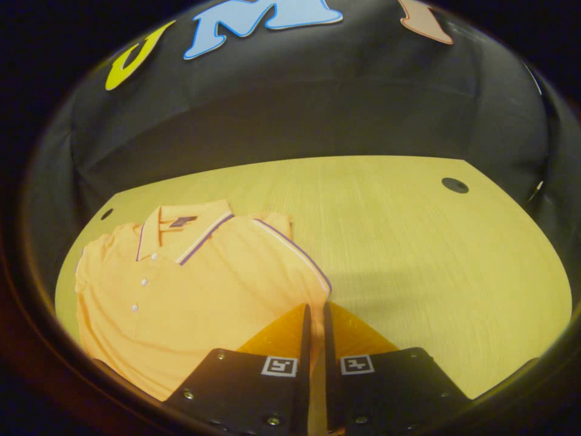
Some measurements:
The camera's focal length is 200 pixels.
does the spot at <425, 266> sit closer to the lens than the spot at <445, 232> does
yes
What depth would a depth sensor at the camera report for the spot at <314, 206>, in metres? Roughly is fine. Leave out the unit.
0.25
Tell me the distance from the viewpoint to the spot at <218, 206>. (in metres) Roughly is fine. Leave out the unit.
0.27
Q: distance between the spot at <269, 306> and the spot at <218, 206>, in metres? Roughly is fine. Leave out the unit.
0.19
The spot at <269, 306> is how far from the camera, in metres? Roughly is fine. Leave out the unit.
0.14
How far does the spot at <435, 260> lie from the point of view of this shot, in metres? Roughly is fine. Leave out the unit.
0.15
Report the depth value at the spot at <338, 357>. (in metres) Roughly is fine. Leave out the unit.
0.07
Could you tell me how far apart the spot at <425, 266> and the spot at <314, 206> really are, in metres? Roughly is fine. Leave out the unit.
0.16
